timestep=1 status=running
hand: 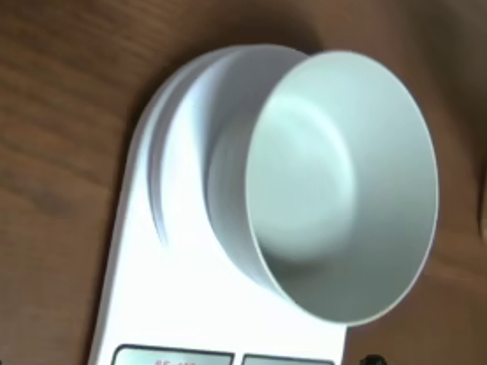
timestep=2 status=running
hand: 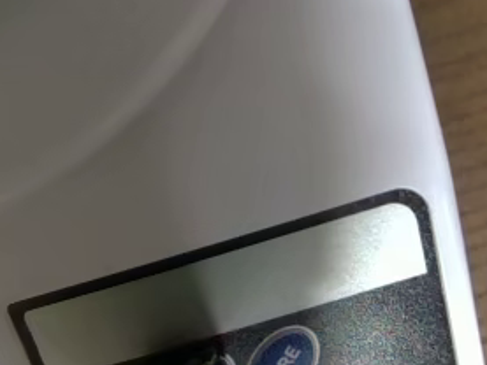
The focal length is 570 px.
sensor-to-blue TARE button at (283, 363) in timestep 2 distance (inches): 3.8
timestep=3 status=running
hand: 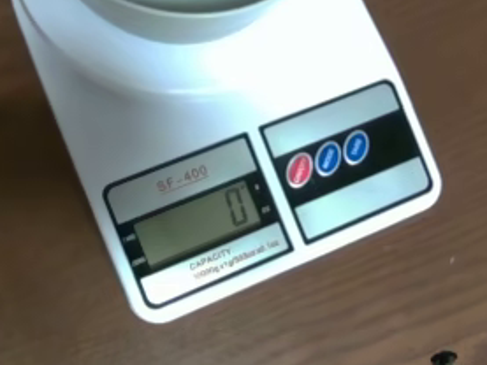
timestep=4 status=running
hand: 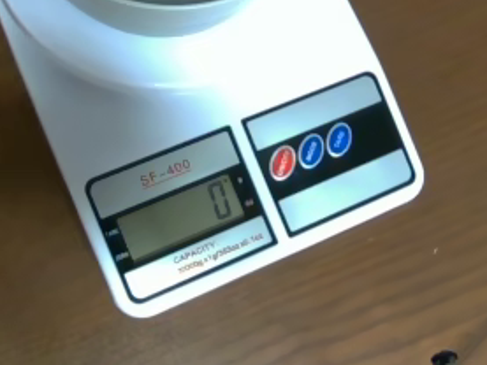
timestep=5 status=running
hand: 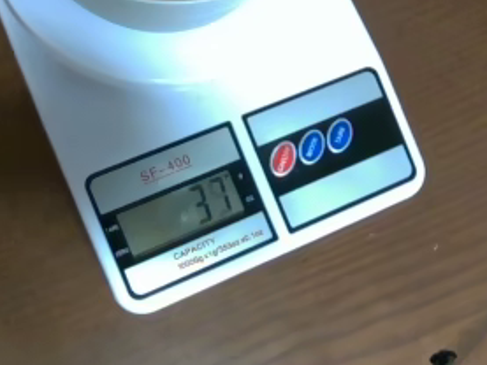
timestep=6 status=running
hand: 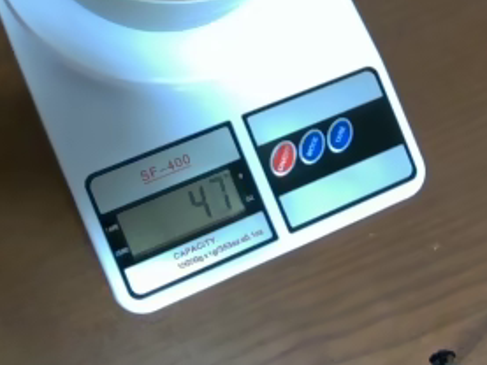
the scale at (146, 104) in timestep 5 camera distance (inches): 9.5
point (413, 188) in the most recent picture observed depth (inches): 10.5
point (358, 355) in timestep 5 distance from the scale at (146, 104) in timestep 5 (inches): 5.7
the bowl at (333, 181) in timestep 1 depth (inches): 12.2
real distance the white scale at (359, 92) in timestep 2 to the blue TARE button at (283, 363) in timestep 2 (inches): 1.8
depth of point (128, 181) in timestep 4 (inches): 9.3
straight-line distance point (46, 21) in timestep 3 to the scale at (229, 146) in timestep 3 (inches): 3.6
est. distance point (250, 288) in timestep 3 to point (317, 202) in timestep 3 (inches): 1.9
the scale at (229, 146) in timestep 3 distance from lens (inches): 9.7
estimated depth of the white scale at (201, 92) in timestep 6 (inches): 9.7
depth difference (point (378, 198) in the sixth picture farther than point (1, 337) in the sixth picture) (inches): 1.4
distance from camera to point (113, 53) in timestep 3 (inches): 9.2
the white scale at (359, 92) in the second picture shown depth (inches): 3.5
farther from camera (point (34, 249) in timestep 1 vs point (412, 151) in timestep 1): point (412, 151) in timestep 1
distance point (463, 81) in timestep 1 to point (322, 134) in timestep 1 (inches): 8.2
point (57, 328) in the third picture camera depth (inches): 9.3
